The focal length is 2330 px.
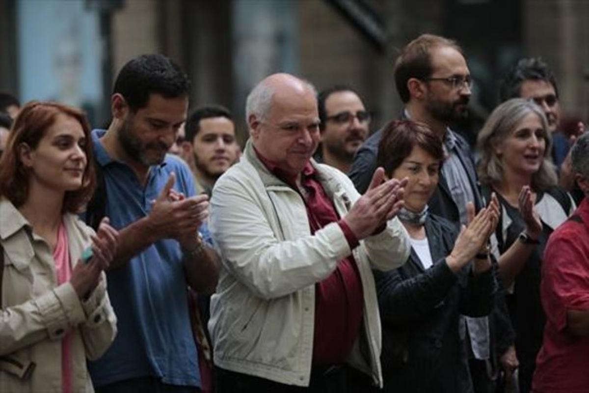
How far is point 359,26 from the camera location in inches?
921

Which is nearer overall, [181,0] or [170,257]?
[170,257]

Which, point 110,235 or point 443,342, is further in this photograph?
point 443,342

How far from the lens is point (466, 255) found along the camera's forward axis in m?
10.7

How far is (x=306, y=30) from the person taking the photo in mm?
35842

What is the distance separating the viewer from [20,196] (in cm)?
921

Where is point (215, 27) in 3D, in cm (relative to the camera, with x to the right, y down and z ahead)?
(-128, -275, 3802)

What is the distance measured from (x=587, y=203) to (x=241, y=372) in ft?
7.73

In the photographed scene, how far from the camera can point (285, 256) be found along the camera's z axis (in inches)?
376

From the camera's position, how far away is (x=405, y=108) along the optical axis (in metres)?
12.7

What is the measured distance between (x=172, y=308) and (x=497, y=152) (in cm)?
416

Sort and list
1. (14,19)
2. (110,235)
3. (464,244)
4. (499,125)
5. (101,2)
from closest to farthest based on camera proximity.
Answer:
1. (110,235)
2. (464,244)
3. (499,125)
4. (101,2)
5. (14,19)

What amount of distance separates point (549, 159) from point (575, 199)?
48cm

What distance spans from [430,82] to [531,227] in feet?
3.09

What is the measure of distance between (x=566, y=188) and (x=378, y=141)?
274 centimetres

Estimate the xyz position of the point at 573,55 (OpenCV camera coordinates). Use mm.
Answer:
(3997, -2018, 33503)

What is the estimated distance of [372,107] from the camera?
33.9m

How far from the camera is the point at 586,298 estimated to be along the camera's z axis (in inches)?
431

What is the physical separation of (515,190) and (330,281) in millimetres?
3785

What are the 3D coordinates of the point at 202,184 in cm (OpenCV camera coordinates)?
(-61, -8, 1558)

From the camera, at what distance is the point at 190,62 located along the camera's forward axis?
124 ft

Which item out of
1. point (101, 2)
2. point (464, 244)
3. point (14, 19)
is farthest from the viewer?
point (14, 19)

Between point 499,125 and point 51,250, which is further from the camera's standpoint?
point 499,125
